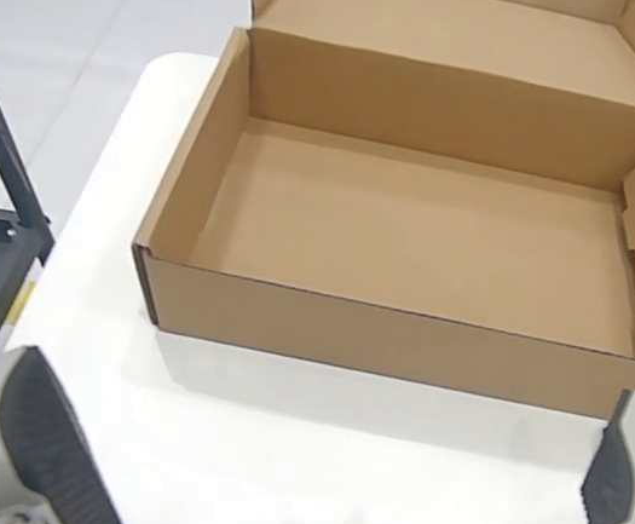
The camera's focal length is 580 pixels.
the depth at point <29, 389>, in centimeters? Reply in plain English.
The camera sees point <29, 389> at a depth of 9.8 centimeters.
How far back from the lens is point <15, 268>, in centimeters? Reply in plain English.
The camera sees point <15, 268> at a depth of 50.9 centimeters.
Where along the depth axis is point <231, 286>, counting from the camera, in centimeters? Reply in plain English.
Point <231, 286> is at a depth of 28.2 centimeters.
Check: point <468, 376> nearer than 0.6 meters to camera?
Yes
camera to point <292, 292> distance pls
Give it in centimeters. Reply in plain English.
Point <292, 292> lies at roughly 27.8 centimeters from the camera.
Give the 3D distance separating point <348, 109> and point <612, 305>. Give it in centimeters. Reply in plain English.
A straight line from point <348, 109> to point <612, 305> would be 22.6 centimeters long.
